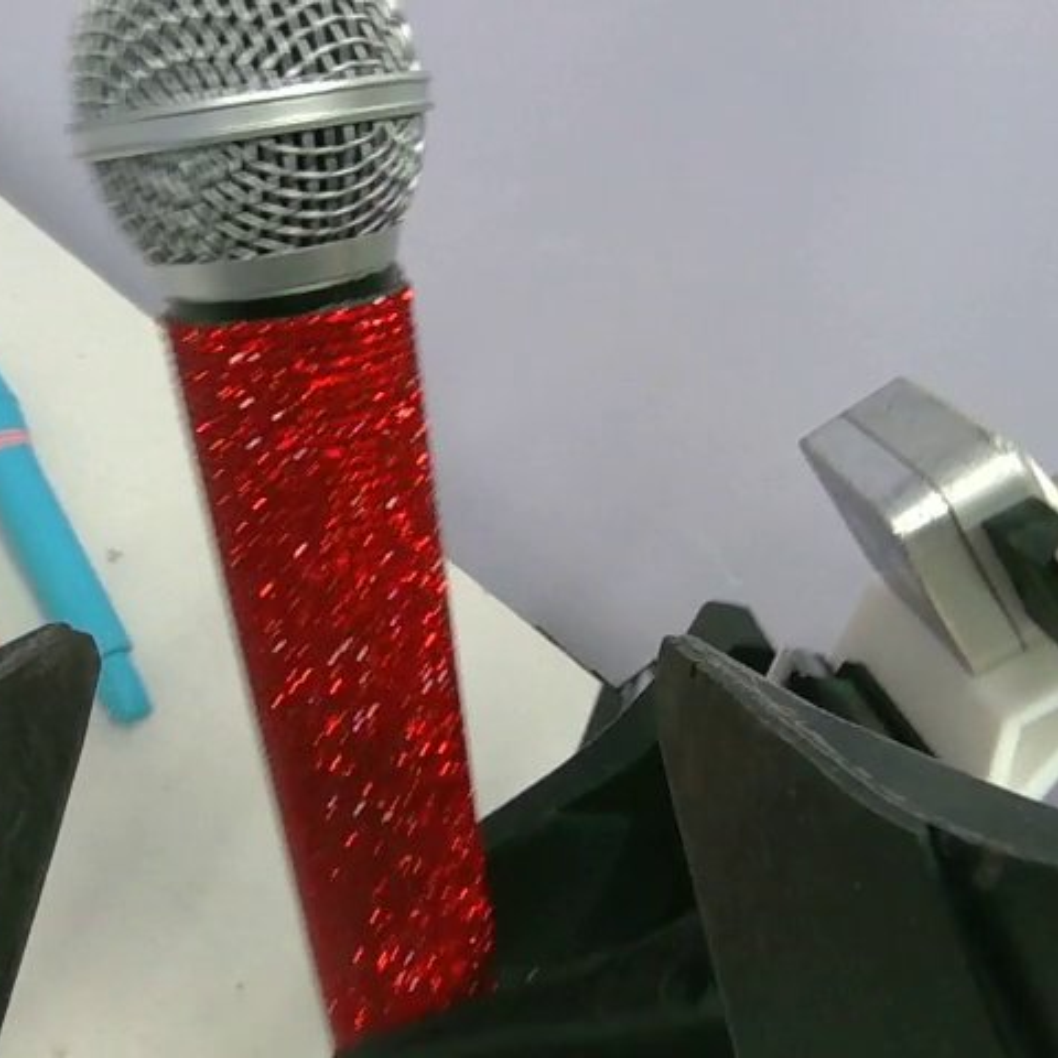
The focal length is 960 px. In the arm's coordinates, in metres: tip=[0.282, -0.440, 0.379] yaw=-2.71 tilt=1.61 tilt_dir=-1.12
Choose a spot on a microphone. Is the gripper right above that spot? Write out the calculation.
Microphone: at (247, 98)
Spot straight below the gripper: (361, 657)
Error right in the picture ~ -0.049 m
Error up in the picture ~ 0.028 m
Picture right, in the arm's axes = (cos(yaw), sin(yaw)) = (cos(-2.71), sin(-2.71)) = (-0.908, -0.418)
Picture up, in the arm's axes = (-sin(yaw), cos(yaw)) = (0.418, -0.908)
Move = error right * picture right + error up * picture up = -0.049 * (-0.908, -0.418) + 0.028 * (0.418, -0.908) = (0.056, -0.005) m
Goal = tip + move = (0.282, -0.440) + (0.056, -0.005) = (0.338, -0.445) m
Length of the move = sqrt(0.056**2 + (-0.005)**2) = 0.056 m
Lined up (within 0.02 m)? 0.056 >= 0.02, so no
